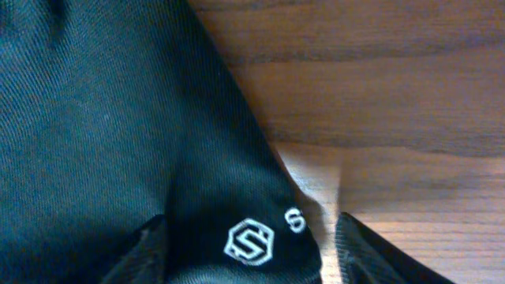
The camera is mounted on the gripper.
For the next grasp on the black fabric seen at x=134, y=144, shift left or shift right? Left.
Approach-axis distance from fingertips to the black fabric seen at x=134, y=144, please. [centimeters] 1.2 centimeters.
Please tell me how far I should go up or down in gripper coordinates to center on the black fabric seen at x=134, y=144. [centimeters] 3.1 centimeters up.
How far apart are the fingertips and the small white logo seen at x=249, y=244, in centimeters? 0.4 centimeters.
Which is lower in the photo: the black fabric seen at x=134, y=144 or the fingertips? The fingertips.
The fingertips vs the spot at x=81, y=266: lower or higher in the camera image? Higher.
